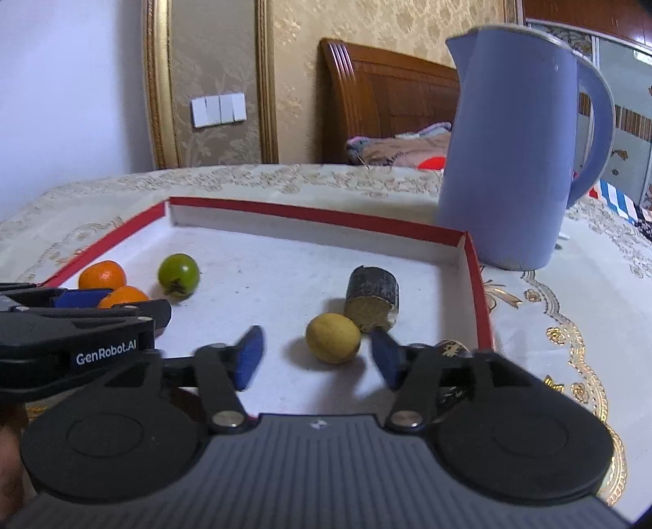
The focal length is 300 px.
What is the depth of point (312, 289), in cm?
23.0
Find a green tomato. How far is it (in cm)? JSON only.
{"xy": [179, 270], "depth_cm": 20.9}
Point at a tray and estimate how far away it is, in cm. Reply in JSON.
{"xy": [275, 267], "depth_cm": 25.5}
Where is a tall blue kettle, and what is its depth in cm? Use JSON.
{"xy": [508, 190], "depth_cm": 23.2}
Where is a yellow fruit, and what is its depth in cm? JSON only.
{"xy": [331, 335], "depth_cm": 16.2}
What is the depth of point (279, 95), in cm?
95.9
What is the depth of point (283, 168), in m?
0.515
